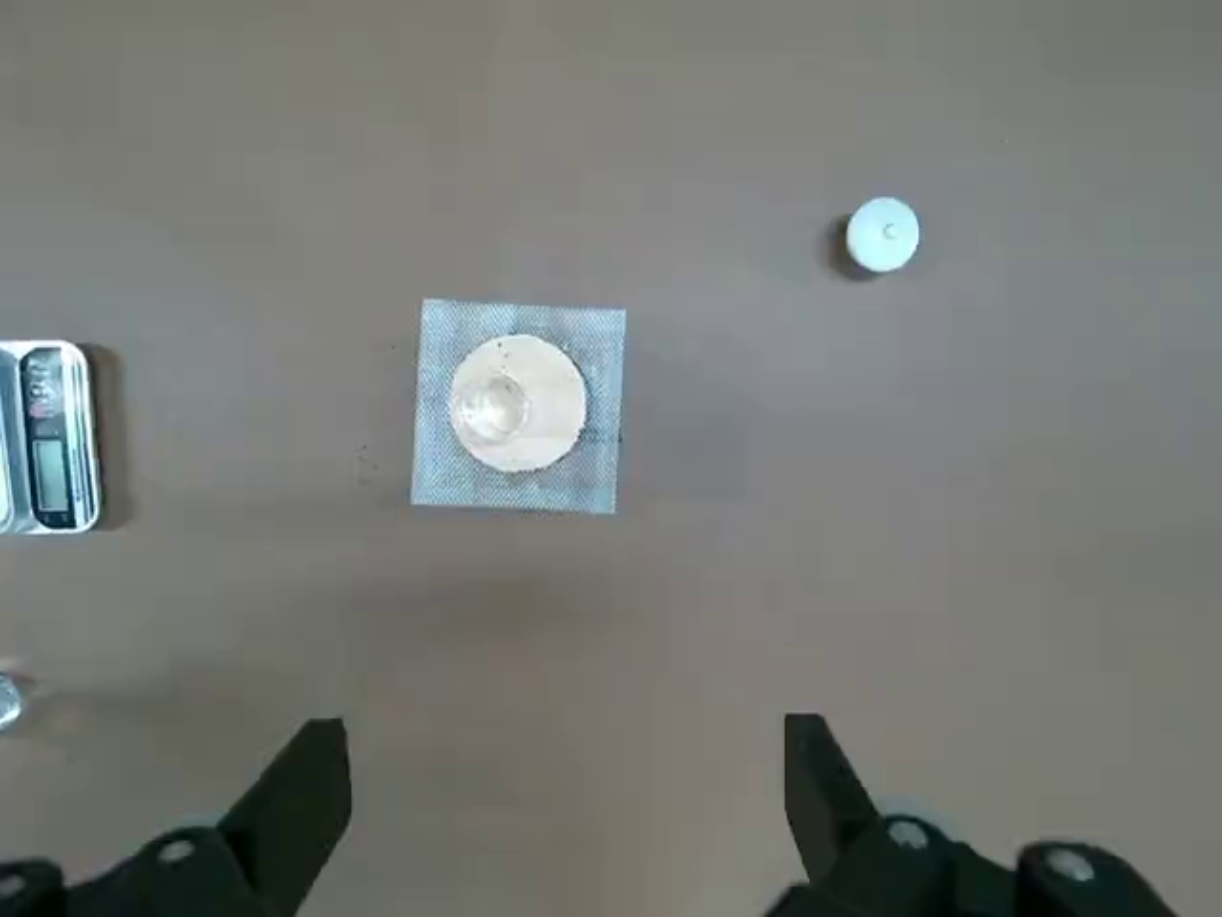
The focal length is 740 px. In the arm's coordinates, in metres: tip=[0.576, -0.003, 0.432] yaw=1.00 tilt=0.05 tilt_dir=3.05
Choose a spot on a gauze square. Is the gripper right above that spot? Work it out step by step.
Gauze square: at (589, 478)
Where the gripper would land: (613, 514)
Offset right in the picture: about -0.015 m
Offset up in the picture: about 0.023 m
Picture right, in the arm's axes = (cos(yaw), sin(yaw)) = (cos(1.00), sin(1.00)) = (0.540, 0.841)
Picture up, in the arm's axes = (-sin(yaw), cos(yaw)) = (-0.841, 0.540)
Move = offset right * picture right + offset up * picture up = -0.015 * (0.540, 0.841) + 0.023 * (-0.841, 0.540) = (-0.027, 0.000) m
New position = tip + move = (0.576, -0.003) + (-0.027, 0.000) = (0.549, -0.003) m
Length of the move = sqrt((-0.027)^2 + 0.000^2) = 0.027 m
Lined up (within 0.02 m)? 0.027 >= 0.02, so no
